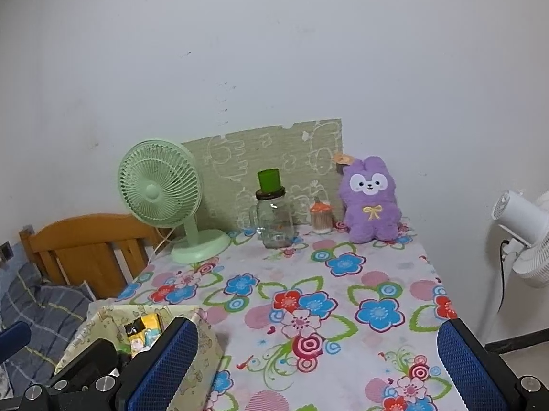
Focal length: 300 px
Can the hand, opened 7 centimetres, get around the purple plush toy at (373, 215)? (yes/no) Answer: No.
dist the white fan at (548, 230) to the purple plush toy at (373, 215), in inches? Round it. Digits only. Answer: 19
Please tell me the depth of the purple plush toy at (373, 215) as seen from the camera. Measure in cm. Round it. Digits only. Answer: 67
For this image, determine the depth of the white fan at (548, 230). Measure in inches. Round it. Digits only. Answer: 23
